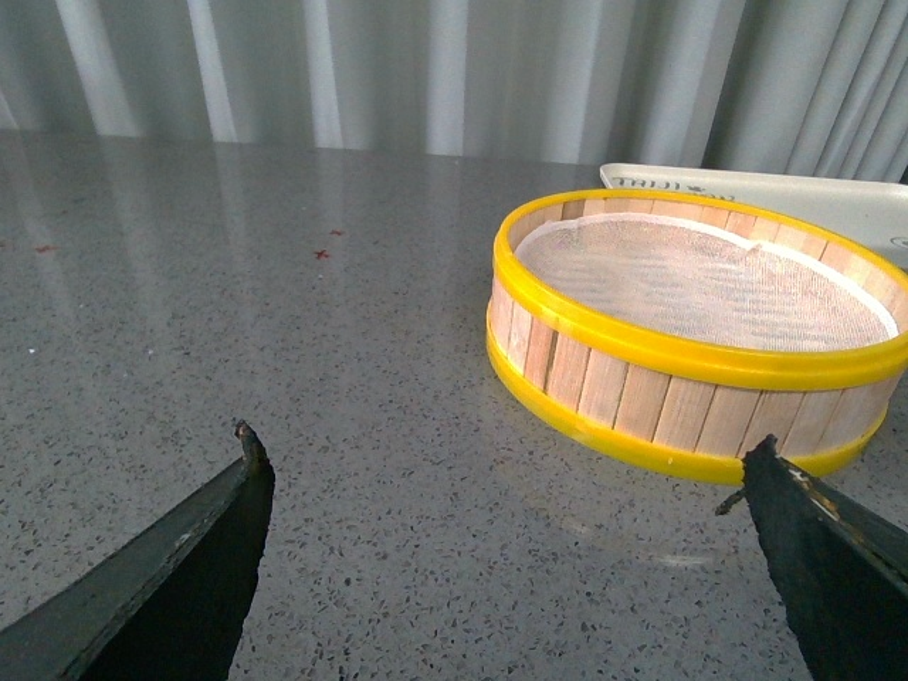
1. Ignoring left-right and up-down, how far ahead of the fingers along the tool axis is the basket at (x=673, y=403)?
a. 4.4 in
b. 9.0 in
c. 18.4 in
a
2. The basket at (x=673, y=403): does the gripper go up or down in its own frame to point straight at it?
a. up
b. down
b
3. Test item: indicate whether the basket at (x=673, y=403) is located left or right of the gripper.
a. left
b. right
b
